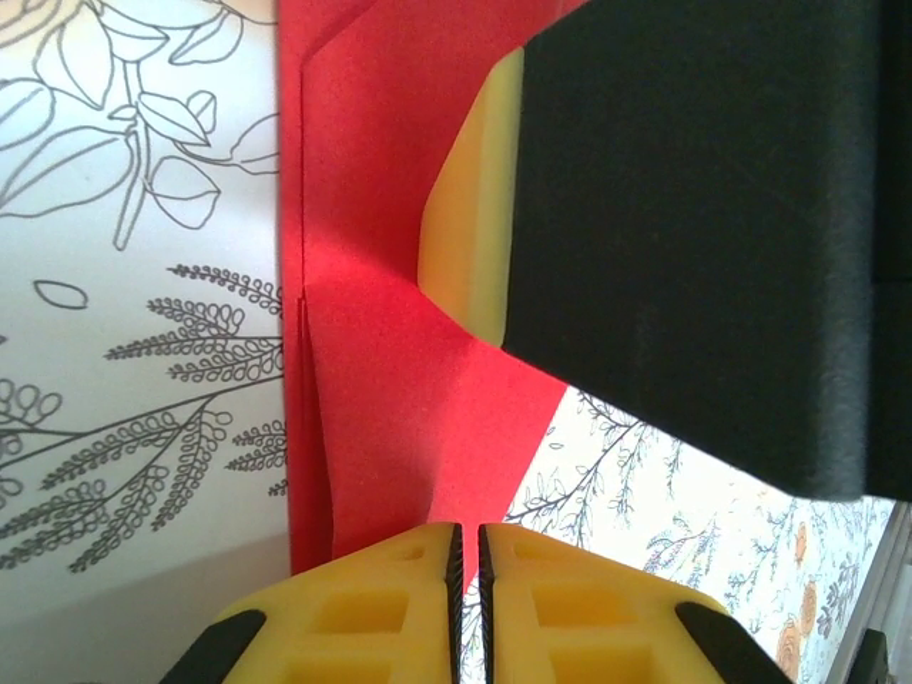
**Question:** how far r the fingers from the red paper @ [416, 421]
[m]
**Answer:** approx. 0.025 metres

